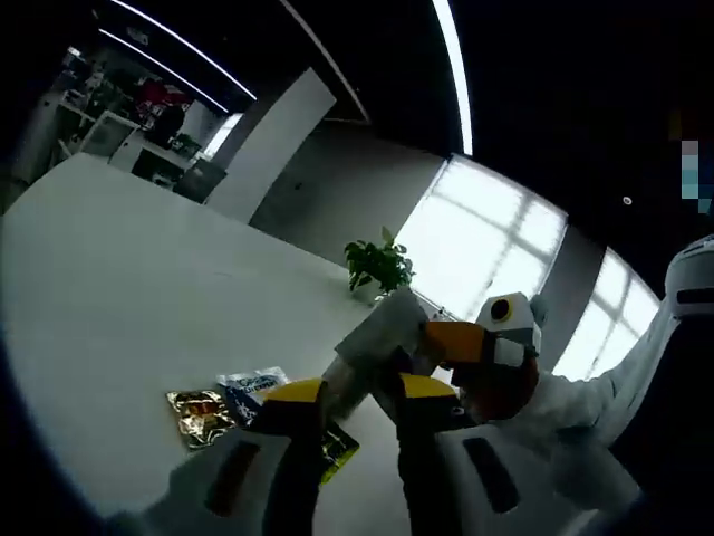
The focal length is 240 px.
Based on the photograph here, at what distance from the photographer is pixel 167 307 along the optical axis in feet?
0.773

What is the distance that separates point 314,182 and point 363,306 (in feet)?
8.885

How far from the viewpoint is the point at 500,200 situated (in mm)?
2371

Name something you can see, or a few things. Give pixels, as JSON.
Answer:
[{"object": "white tabletop", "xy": [123, 302]}]

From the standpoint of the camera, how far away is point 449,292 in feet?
7.971

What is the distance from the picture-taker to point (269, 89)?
91.32 inches

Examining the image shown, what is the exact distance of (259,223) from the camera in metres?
3.404

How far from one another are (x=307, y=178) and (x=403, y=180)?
4.725 ft

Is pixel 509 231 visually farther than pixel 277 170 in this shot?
No

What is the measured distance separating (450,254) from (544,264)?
1150 millimetres

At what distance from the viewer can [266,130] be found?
228.5cm

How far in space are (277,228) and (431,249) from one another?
7.114 ft

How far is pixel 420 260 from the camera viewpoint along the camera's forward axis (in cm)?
261.1

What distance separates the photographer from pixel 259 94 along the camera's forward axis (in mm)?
2406

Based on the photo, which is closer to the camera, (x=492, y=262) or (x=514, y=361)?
(x=514, y=361)

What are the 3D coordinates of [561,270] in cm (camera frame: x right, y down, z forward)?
(218.6, 2.7, 189.5)

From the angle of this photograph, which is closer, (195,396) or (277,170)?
(195,396)

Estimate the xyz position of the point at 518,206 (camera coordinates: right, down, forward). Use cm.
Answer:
(183.9, -73.4, 226.9)
